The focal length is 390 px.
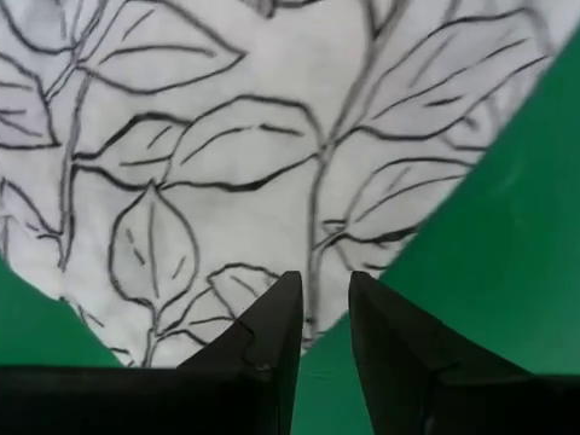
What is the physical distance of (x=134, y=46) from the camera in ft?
0.402

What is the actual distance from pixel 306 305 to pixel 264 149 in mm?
53

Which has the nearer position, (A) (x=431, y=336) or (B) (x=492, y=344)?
(A) (x=431, y=336)

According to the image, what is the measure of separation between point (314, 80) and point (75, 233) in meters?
0.100

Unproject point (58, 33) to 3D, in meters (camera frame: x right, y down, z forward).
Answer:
(-0.075, -0.060, 0.124)

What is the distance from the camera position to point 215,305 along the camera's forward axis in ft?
0.445

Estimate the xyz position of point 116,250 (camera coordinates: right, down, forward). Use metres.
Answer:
(-0.062, 0.012, 0.138)

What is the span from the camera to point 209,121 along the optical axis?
127 mm

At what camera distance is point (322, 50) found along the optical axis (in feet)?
0.384

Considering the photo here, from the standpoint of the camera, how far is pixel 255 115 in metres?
0.125

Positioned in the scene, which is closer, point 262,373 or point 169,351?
point 262,373

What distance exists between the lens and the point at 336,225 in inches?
4.97

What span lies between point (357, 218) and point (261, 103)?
0.155ft

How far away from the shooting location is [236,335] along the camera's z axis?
0.221 ft

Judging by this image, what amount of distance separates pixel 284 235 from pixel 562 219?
85 mm

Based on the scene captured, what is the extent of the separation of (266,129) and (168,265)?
0.190 feet

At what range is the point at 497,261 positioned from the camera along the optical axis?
12.4cm

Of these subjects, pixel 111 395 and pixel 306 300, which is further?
pixel 306 300

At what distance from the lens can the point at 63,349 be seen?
153mm

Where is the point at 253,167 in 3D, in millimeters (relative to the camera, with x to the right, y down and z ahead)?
(-12, -16, 128)

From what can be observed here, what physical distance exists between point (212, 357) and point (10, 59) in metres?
0.131

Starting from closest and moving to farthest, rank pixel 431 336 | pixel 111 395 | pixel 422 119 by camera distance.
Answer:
pixel 111 395 < pixel 431 336 < pixel 422 119

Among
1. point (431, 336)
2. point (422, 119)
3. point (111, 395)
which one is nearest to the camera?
point (111, 395)
